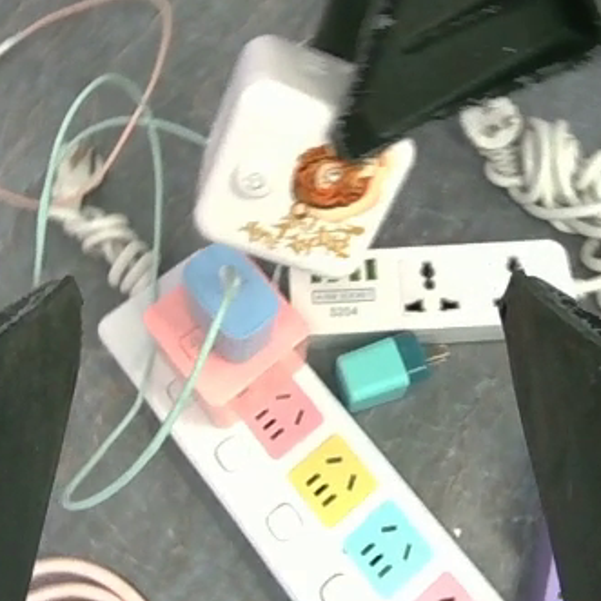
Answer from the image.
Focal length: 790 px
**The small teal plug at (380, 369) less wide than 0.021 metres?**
no

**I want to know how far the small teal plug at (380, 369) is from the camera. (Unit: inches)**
Around 16.2 inches.

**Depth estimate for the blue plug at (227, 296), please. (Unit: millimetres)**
Looks like 324 millimetres.

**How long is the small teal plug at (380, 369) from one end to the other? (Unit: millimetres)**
Estimated 51 millimetres.

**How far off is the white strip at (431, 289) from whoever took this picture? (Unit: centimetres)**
Estimated at 44.0 centimetres.

